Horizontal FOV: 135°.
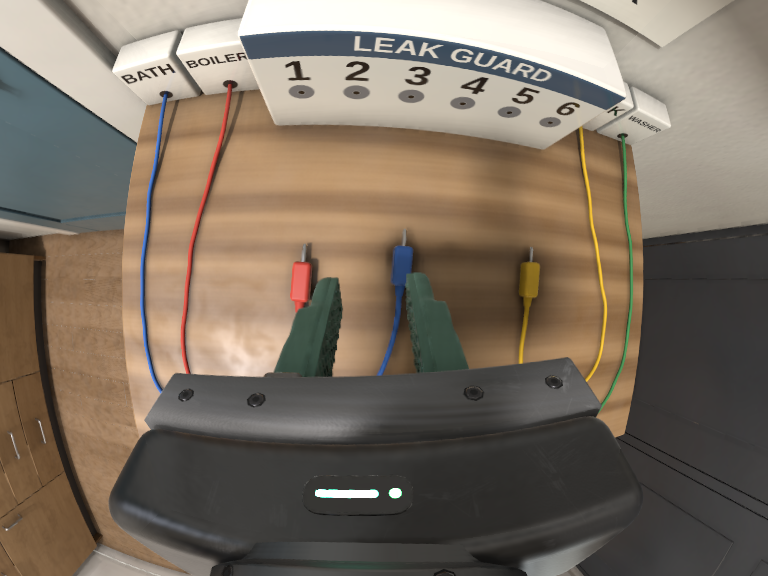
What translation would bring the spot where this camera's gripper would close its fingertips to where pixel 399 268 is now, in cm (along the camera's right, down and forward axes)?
(1.7, -1.7, 7.8)

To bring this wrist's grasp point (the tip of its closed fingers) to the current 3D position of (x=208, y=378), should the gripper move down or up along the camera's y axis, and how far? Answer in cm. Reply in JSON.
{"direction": "down", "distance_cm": 2.2}

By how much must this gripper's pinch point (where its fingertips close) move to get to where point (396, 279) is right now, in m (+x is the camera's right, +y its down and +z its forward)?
(0.015, -0.009, 0.078)

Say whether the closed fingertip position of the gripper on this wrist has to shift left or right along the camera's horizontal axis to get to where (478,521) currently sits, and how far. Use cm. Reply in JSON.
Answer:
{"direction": "right", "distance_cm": 2.0}

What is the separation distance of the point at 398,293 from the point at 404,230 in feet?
0.160

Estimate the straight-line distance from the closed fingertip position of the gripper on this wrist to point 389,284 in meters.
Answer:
0.092

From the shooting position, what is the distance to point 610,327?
11.13 inches

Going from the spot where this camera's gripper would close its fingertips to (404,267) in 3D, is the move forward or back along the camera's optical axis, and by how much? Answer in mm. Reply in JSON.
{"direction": "forward", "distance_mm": 78}

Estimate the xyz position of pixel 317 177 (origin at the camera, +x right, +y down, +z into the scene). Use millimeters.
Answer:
(-53, -89, 247)

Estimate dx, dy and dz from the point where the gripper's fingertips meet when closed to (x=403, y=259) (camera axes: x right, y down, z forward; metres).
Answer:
(0.020, -0.024, 0.078)

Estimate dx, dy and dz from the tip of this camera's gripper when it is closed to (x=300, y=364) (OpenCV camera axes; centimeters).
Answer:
(-2.1, 2.2, -6.4)

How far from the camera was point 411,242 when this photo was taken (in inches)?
10.10

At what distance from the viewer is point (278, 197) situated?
24.4 cm

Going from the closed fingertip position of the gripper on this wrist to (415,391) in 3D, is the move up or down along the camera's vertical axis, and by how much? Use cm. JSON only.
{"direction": "down", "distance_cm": 2.1}

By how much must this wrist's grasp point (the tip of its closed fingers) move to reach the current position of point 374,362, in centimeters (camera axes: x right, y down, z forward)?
(-0.2, 5.7, 9.1)

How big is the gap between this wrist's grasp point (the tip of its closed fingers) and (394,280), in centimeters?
7.9

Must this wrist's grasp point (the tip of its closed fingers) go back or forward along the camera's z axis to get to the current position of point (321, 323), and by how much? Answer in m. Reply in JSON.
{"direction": "back", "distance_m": 0.042}

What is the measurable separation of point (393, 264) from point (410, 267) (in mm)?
13

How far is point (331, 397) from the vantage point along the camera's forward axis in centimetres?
7.0
